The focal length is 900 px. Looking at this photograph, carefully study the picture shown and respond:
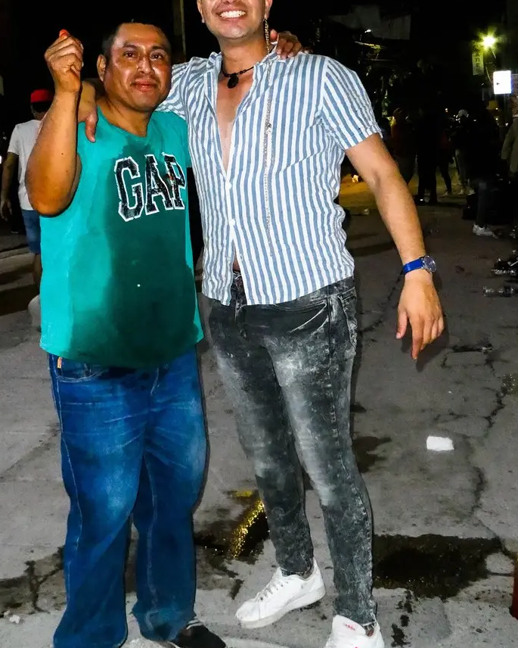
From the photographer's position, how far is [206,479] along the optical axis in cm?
470

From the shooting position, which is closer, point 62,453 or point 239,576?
point 62,453

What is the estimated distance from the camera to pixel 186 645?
2.99m

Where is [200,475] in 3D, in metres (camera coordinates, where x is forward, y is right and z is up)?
(2.94, -0.19, -0.49)

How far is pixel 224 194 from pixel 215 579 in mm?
1654

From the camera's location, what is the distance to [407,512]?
168 inches

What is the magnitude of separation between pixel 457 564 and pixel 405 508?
2.00 ft

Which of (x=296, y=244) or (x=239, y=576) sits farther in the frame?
(x=239, y=576)

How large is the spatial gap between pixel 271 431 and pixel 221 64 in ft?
4.03

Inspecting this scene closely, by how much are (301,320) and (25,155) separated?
663 cm

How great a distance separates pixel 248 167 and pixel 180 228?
0.30 m

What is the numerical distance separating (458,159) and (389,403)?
49.4ft

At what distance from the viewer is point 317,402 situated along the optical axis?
2768mm

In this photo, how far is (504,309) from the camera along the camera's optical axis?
8633 mm

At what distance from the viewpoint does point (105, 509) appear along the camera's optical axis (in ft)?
8.80

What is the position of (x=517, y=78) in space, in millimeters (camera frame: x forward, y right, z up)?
(19076, 5537, 5253)

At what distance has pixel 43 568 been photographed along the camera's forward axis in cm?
377

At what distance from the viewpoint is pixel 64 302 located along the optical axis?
2605mm

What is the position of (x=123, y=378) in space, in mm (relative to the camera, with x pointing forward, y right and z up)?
(2665, -400, -159)

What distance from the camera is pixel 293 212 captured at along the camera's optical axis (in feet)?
8.99

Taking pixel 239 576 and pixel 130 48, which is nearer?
pixel 130 48
